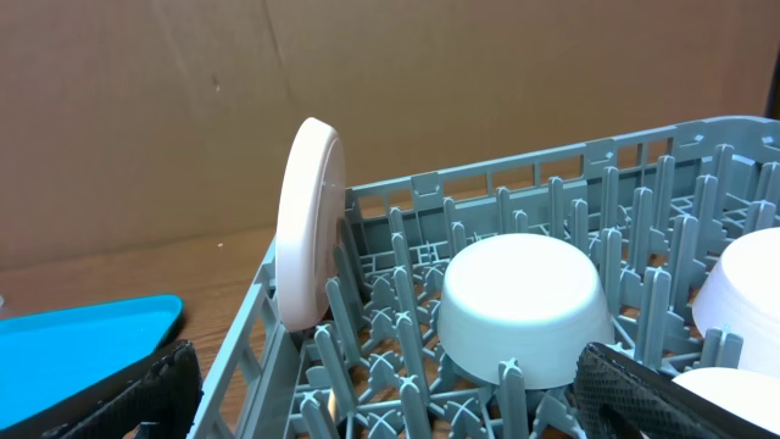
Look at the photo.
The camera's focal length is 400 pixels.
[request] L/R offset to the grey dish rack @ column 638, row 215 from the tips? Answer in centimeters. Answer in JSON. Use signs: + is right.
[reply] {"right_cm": 22.5}
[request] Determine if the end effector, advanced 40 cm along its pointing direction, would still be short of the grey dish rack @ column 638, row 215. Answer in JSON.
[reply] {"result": false}
